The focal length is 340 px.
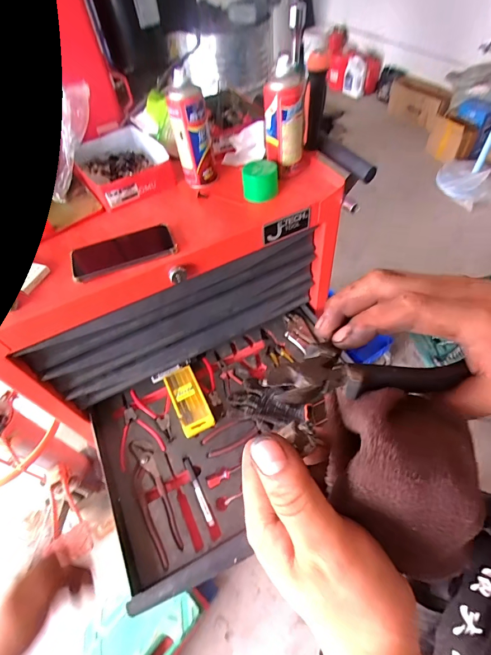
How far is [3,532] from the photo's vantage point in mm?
1258

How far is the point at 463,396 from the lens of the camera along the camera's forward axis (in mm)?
206

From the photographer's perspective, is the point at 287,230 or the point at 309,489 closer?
the point at 309,489

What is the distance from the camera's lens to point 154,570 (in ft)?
1.931

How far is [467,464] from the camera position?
0.594ft

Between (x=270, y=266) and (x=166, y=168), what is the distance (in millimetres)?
277

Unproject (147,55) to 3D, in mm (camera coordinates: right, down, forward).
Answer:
(-227, -628, 783)

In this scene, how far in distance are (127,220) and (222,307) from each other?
24.6 centimetres

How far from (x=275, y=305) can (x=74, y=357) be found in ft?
1.445

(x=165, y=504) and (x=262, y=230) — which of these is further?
(x=165, y=504)

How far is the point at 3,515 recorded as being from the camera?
1288 mm

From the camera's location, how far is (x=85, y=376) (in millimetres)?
675

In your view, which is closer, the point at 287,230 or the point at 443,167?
the point at 287,230

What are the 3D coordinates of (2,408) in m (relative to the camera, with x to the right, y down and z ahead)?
(-0.625, 0.209, 0.872)

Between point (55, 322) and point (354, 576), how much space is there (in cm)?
54.3

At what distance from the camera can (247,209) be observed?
1.987 ft

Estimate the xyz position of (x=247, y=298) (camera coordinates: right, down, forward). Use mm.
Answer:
(4, -63, 727)

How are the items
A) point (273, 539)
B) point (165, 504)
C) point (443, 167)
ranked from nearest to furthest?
point (273, 539) < point (165, 504) < point (443, 167)

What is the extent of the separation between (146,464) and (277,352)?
1.247ft

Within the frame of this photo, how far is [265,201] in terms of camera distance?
61.4cm

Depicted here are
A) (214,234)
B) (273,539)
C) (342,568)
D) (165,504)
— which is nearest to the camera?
(342,568)

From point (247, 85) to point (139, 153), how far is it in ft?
5.530

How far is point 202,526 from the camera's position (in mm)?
620
